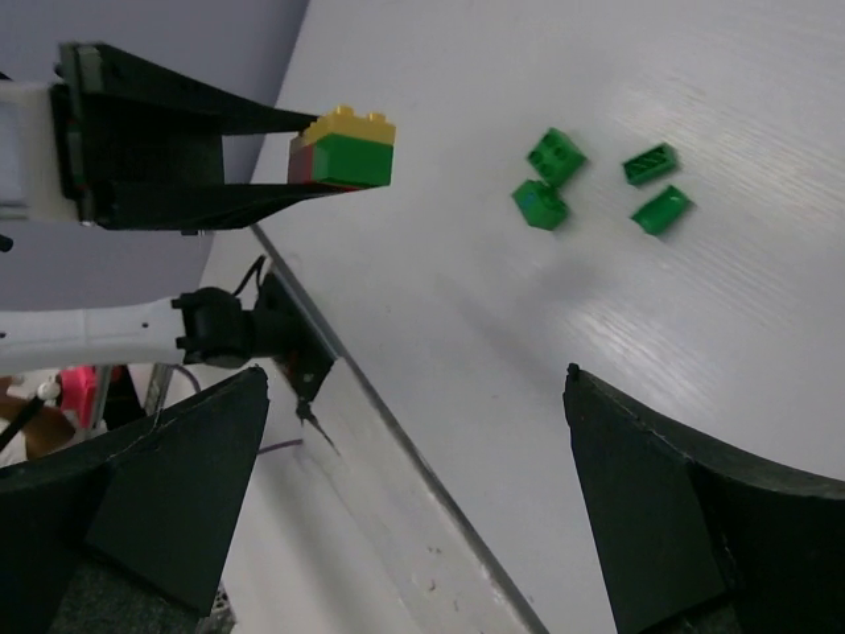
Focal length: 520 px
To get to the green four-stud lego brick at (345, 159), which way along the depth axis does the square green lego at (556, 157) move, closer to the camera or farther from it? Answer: closer
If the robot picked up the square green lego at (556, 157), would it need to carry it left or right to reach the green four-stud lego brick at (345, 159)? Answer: left
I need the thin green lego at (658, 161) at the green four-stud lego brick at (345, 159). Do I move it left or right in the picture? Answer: left
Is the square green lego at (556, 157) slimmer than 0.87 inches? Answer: no
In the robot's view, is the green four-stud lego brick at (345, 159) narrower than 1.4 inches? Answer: yes
